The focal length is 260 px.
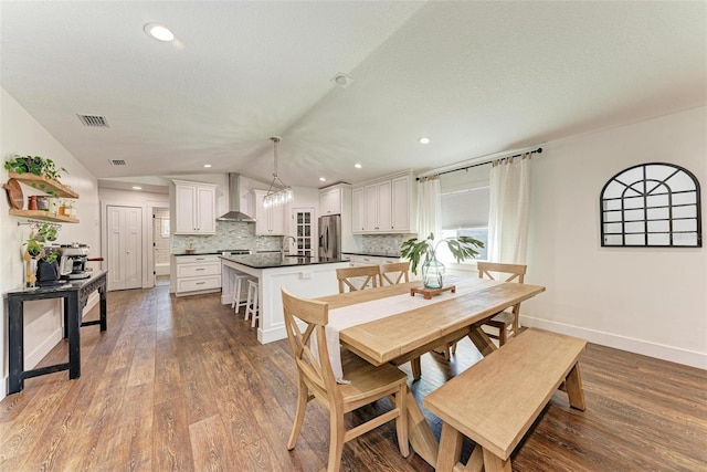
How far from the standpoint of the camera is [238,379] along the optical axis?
7.32 feet

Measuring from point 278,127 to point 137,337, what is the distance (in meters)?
3.08

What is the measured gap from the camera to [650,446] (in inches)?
59.7

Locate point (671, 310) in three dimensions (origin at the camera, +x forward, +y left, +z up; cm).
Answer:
(251, -306, -71)

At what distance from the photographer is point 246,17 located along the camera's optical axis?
1.45 metres

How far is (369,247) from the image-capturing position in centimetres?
594

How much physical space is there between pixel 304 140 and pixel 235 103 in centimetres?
137

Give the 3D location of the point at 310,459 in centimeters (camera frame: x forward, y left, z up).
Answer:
(144, 24, -124)

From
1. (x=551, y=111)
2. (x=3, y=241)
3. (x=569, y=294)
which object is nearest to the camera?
(x=3, y=241)

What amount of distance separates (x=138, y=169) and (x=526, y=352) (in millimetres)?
5890

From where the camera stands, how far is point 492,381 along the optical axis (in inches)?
53.3

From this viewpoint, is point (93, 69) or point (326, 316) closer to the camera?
point (326, 316)

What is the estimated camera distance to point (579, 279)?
3037 mm

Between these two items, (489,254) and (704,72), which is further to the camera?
(489,254)

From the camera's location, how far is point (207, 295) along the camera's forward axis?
5426 millimetres

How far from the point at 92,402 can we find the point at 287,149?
11.7ft

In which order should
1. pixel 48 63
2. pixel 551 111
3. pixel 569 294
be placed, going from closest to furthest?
1. pixel 48 63
2. pixel 551 111
3. pixel 569 294

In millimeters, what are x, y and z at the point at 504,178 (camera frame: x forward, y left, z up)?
(3469, -2009, 765)

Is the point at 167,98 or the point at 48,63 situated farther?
the point at 167,98

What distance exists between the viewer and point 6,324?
200 centimetres

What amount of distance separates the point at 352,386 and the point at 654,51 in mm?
2884

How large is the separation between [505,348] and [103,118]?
12.7ft

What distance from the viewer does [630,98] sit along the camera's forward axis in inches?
89.3
